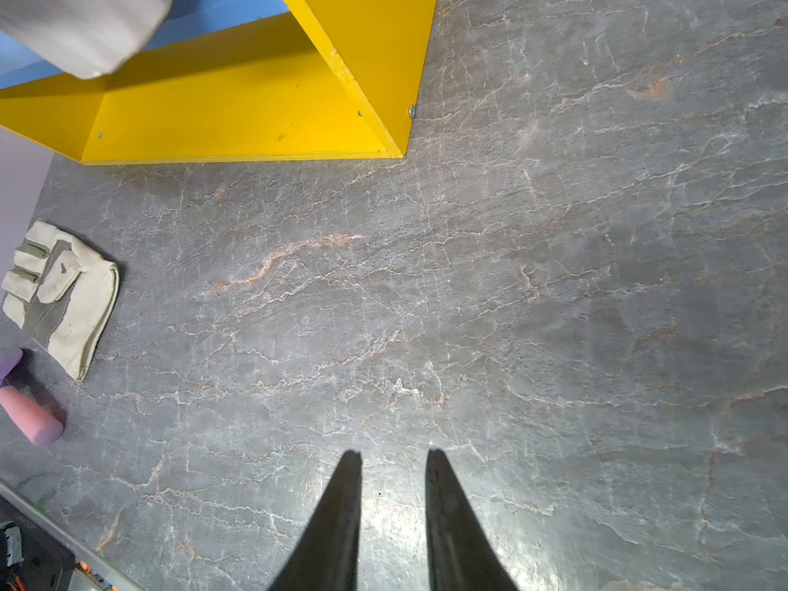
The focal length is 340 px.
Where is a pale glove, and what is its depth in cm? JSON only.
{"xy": [60, 285], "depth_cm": 42.2}
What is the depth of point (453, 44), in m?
0.287
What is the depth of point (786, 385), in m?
0.167
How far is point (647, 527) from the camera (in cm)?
17.5
